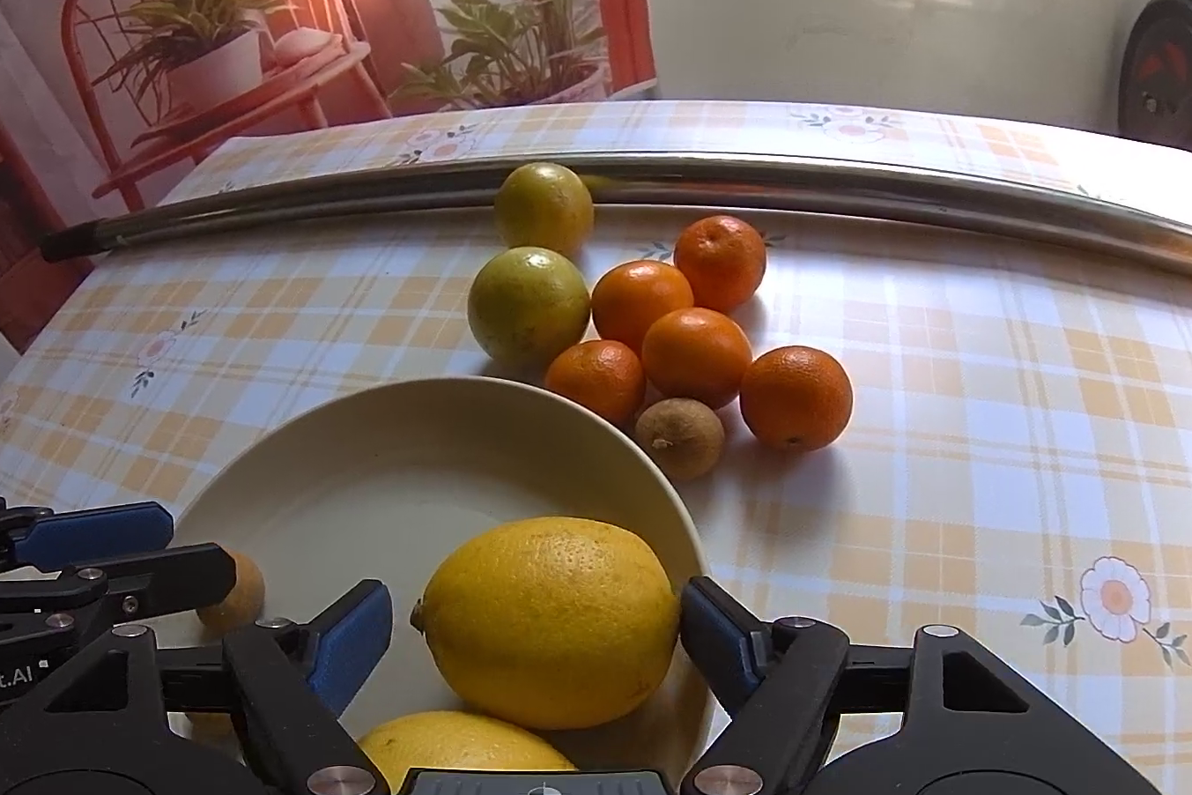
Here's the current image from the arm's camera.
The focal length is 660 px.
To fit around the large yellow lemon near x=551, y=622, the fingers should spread 5.3 cm.
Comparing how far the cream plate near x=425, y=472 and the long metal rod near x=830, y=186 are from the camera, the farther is the long metal rod.
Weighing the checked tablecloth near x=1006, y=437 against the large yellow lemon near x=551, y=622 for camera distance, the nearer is the large yellow lemon.
